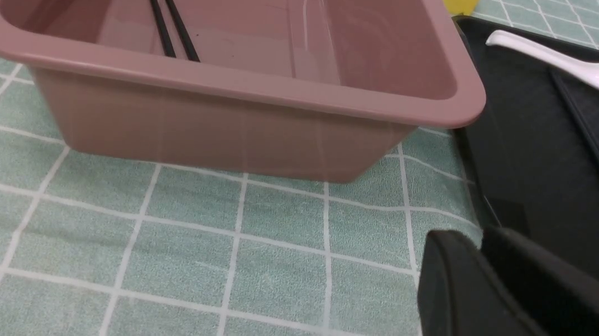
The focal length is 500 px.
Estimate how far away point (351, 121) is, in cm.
22.3
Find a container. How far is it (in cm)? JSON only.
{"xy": [334, 67], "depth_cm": 36.3}
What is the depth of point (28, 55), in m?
0.177
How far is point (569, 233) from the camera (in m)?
0.303
